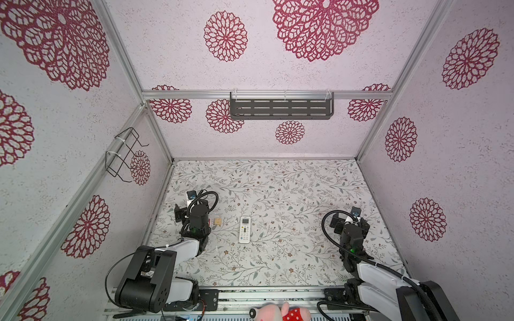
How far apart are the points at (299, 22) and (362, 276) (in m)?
0.91
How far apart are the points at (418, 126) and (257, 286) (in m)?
0.94
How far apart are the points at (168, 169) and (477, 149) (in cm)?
138.3
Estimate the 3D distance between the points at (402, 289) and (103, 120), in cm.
104.2
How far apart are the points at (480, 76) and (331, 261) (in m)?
0.79
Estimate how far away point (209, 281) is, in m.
0.80
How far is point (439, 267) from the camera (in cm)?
73.8
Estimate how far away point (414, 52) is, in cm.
81.1
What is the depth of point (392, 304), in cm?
51.6
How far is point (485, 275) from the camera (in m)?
0.59
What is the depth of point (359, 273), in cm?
62.6
